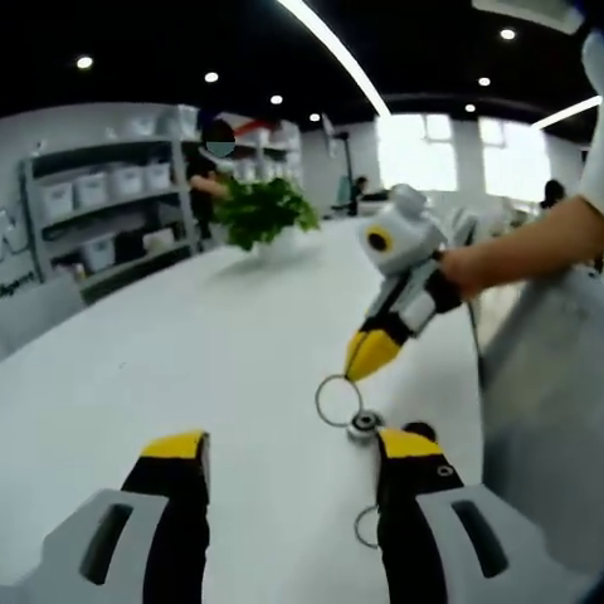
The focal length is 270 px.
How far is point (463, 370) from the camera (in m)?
0.32
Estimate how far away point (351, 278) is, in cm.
70.8
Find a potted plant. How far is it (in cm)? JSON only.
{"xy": [261, 214], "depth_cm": 81.9}
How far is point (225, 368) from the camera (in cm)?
41.6
